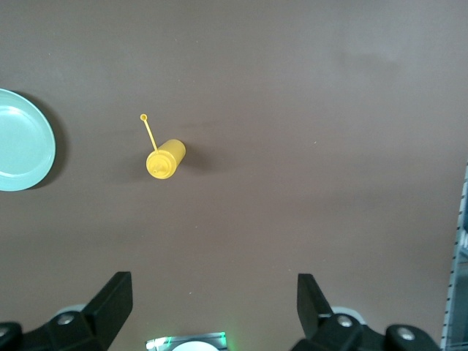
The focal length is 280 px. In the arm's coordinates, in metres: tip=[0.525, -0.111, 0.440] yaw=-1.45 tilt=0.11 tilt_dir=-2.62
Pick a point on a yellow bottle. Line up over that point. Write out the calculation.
Yellow bottle: at (166, 159)
Where the gripper would land: (219, 160)
Error right in the image ≈ -0.081 m
Error up in the image ≈ 0.028 m
Image right, in the arm's axes = (cos(yaw), sin(yaw)) = (cos(-1.45), sin(-1.45)) = (0.121, -0.993)
Image up, in the arm's axes = (-sin(yaw), cos(yaw)) = (0.993, 0.121)
Move = error right × image right + error up × image up = -0.081 × (0.121, -0.993) + 0.028 × (0.993, 0.121) = (0.018, 0.084) m
New position = tip + move = (0.525, -0.111) + (0.018, 0.084) = (0.543, -0.027) m
Length of the move = √(0.018² + 0.084²) = 0.086 m
Already lined up (within 0.02 m)? 0.086 ≥ 0.02, so no
